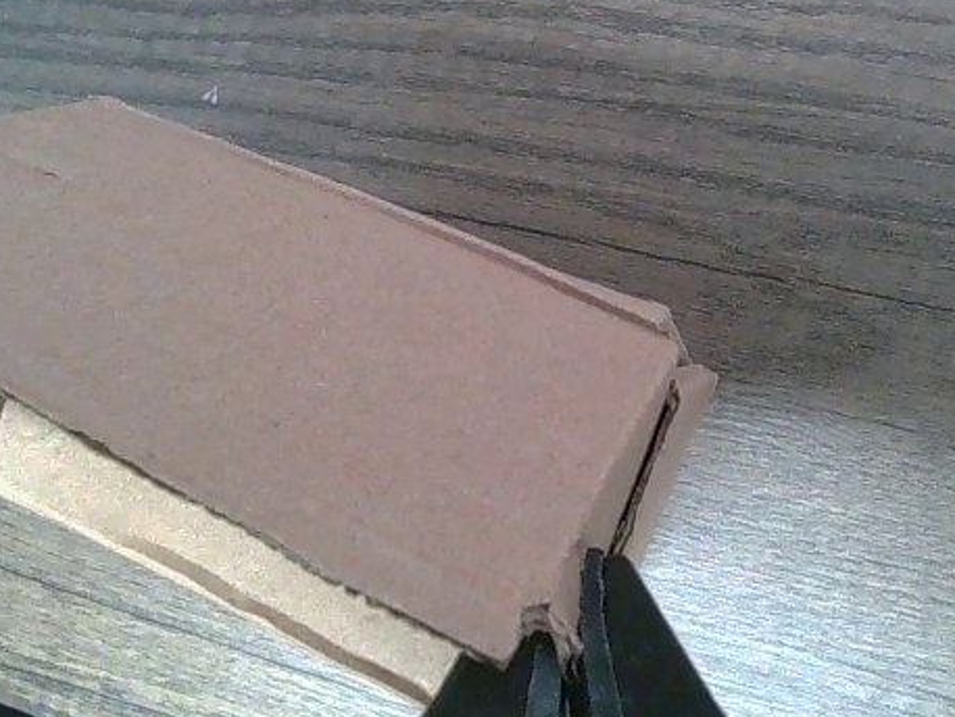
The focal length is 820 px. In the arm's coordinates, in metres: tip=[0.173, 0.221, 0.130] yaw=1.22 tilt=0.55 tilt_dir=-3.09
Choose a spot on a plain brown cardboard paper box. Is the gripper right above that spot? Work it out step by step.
Plain brown cardboard paper box: pixel (340, 413)
Spot straight below the gripper: (677, 471)
Gap right in the picture ≈ -0.023 m
Gap up in the picture ≈ 0.022 m
Picture right, in the arm's axes = (cos(yaw), sin(yaw)) = (cos(1.22), sin(1.22)) = (0.344, 0.939)
Picture up, in the arm's axes = (-sin(yaw), cos(yaw)) = (-0.939, 0.344)
Move = gap right · picture right + gap up · picture up = -0.023 · (0.344, 0.939) + 0.022 · (-0.939, 0.344) = (-0.029, -0.014) m
Goal = tip + move = (0.173, 0.221) + (-0.029, -0.014) = (0.144, 0.207) m
Length of the move = √((-0.029)² + (-0.014)²) = 0.032 m
Lined up (within 0.02 m)? 0.032 ≥ 0.02, so no
